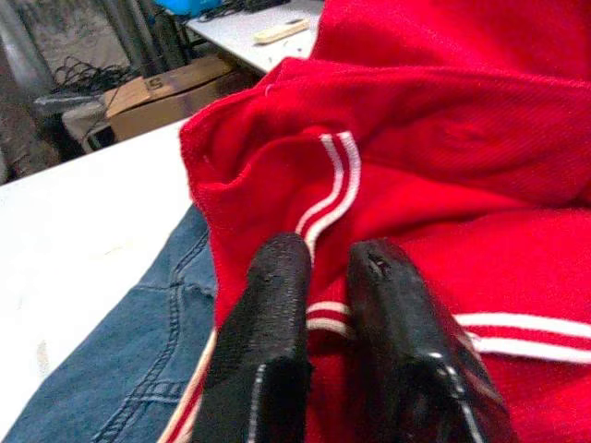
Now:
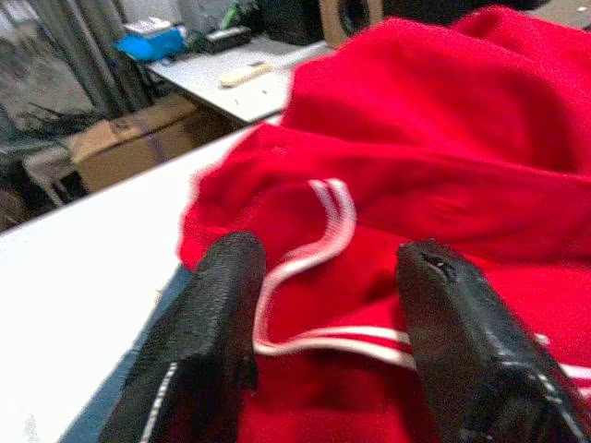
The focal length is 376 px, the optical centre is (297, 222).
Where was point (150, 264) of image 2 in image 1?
[169, 210]
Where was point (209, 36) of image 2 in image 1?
out of view
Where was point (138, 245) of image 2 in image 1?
[159, 191]
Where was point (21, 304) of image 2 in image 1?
[44, 239]
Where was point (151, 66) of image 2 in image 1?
[188, 23]
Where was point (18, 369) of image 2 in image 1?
[36, 298]
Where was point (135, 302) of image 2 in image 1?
[149, 243]
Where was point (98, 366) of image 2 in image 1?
[108, 300]
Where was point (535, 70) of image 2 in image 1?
out of view
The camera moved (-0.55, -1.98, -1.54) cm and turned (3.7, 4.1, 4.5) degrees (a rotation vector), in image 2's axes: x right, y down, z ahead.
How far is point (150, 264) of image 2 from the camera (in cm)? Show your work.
Match in image 1: (169, 210)
Lens distortion: small
Without the rotation = (169, 210) rotated by (-3.7, -4.1, -4.5) degrees = (138, 246)
Shift in y = 246 − 264 = -18 px
Pixels from centre = 246 − 222 = 24 px
Depth = (focal length × move down − pixels from centre × move ahead) / shift = (376 × (-1.98) − 24 × (-1.54)) / (-18) = (-744.48 − (-36.96)) / (-18) = -707.52 / (-18) = 39.3 cm
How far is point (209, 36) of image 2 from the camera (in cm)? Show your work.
Match in image 1: out of view, so can't triangulate
Estimated depth ≈ 110.8 cm
